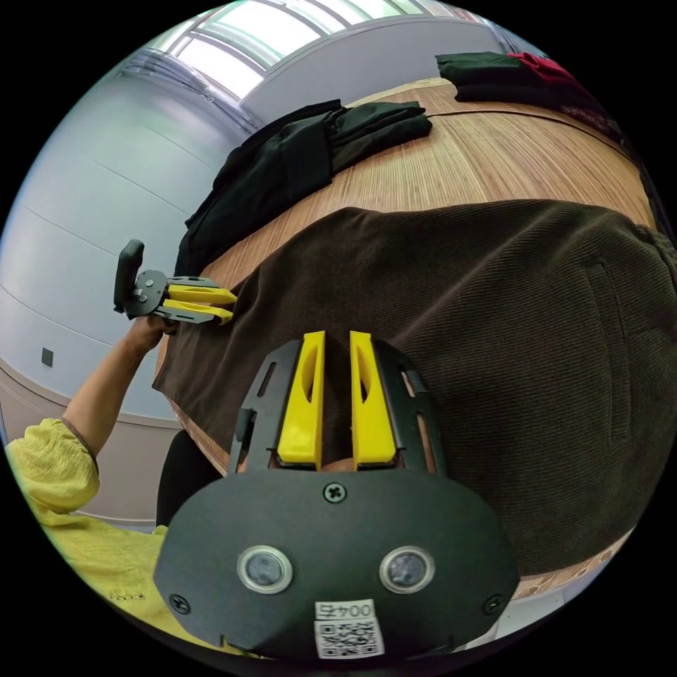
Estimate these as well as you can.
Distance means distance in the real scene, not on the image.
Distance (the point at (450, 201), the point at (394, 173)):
13.1 centimetres.
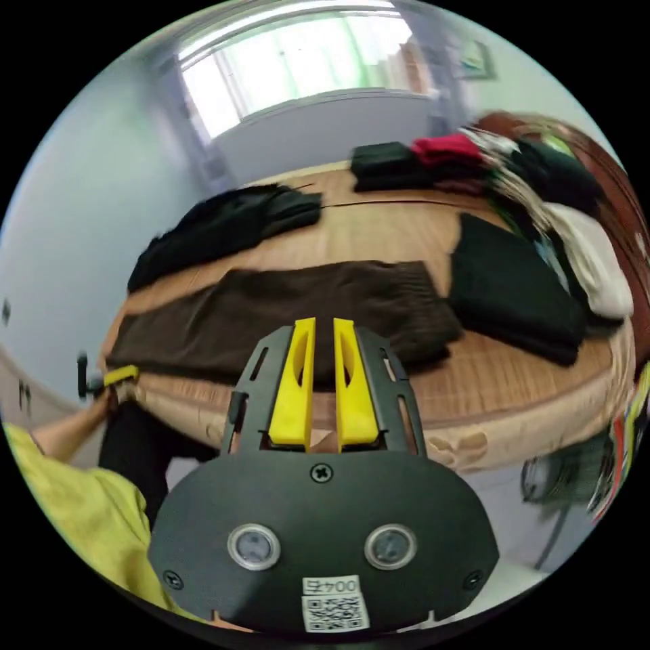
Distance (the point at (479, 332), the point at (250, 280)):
52.1 centimetres.
